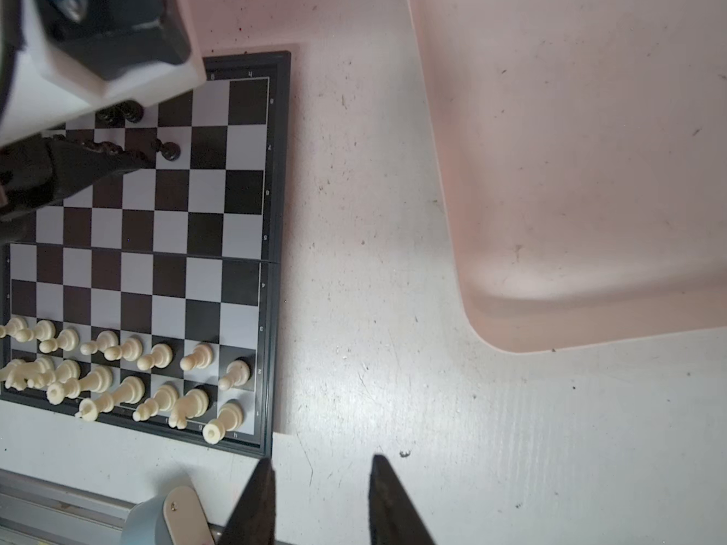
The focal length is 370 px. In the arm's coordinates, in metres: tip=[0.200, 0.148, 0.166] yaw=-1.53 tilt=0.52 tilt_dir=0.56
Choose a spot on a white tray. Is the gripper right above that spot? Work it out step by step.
White tray: pixel (606, 140)
Spot straight below the gripper: (379, 344)
Error right in the picture ~ 0.126 m
Error up in the picture ~ 0.114 m
Picture right, in the arm's axes = (cos(yaw), sin(yaw)) = (cos(-1.53), sin(-1.53)) = (0.041, -0.999)
Picture up, in the arm's axes = (-sin(yaw), cos(yaw)) = (0.999, 0.041)
Move = error right * picture right + error up * picture up = 0.126 * (0.041, -0.999) + 0.114 * (0.999, 0.041) = (0.119, -0.121) m
New position = tip + move = (0.200, 0.148) + (0.119, -0.121) = (0.319, 0.027) m
Length of the move = sqrt(0.119**2 + (-0.121)**2) = 0.170 m
Lined up (within 0.02 m)? 0.170 >= 0.02, so no
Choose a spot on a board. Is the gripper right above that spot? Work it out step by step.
Board: pixel (153, 235)
Spot straight below the gripper: (379, 344)
Error right in the picture ~ -0.157 m
Error up in the picture ~ 0.070 m
Picture right, in the arm's axes = (cos(yaw), sin(yaw)) = (cos(-1.53), sin(-1.53)) = (0.041, -0.999)
Picture up, in the arm's axes = (-sin(yaw), cos(yaw)) = (0.999, 0.041)
Move = error right * picture right + error up * picture up = -0.157 * (0.041, -0.999) + 0.070 * (0.999, 0.041) = (0.063, 0.160) m
New position = tip + move = (0.200, 0.148) + (0.063, 0.160) = (0.263, 0.308) m
Length of the move = sqrt(0.063**2 + 0.160**2) = 0.172 m
Lined up (within 0.02 m)? 0.172 >= 0.02, so no
